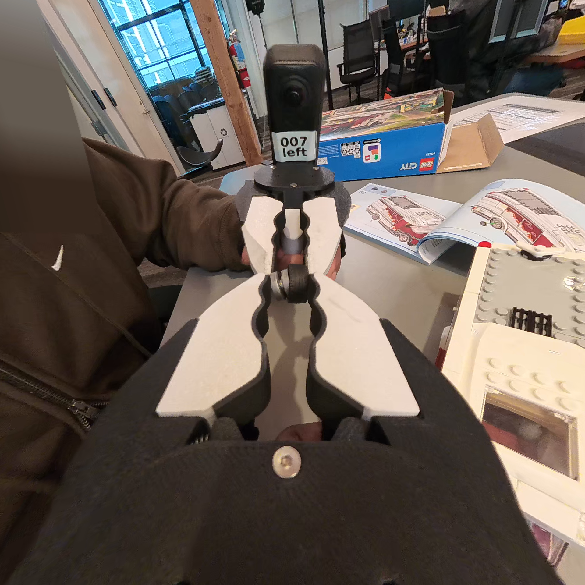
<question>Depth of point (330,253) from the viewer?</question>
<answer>The camera is 16.1 centimetres from point (330,253).</answer>
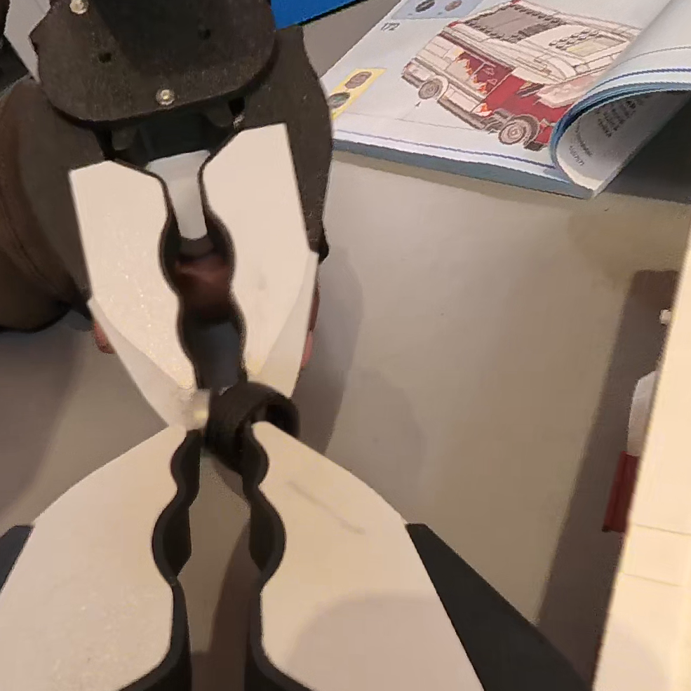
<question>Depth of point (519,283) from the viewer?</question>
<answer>The camera is 24.2 centimetres from point (519,283).</answer>
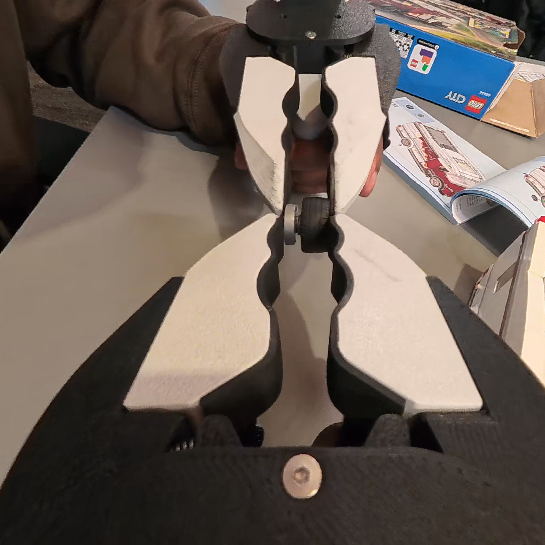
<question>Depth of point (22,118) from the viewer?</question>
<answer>The camera is 27.7 centimetres from point (22,118).</answer>
